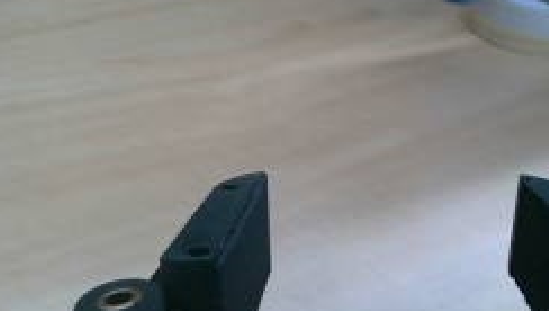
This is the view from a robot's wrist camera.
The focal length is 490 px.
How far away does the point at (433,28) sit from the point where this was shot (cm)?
Approx. 25cm
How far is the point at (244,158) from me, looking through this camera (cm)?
Approx. 19cm
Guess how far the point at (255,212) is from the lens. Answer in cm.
Approx. 9cm
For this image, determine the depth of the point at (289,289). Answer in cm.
Approx. 15cm
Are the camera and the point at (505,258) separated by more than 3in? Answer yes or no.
Yes
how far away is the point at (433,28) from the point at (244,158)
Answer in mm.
Approx. 132mm
